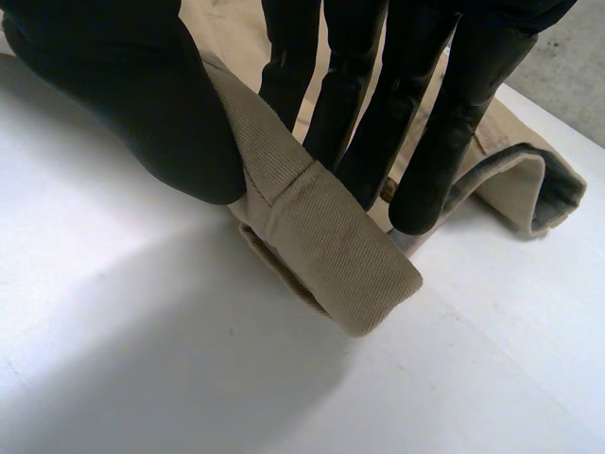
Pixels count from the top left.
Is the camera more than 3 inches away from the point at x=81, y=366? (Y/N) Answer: Y
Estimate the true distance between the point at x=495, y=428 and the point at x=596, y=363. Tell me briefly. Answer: The distance separating the point at x=495, y=428 and the point at x=596, y=363 is roughly 3.6 inches.
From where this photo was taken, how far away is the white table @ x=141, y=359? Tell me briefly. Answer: The white table @ x=141, y=359 has a depth from the camera of 5.0 inches.
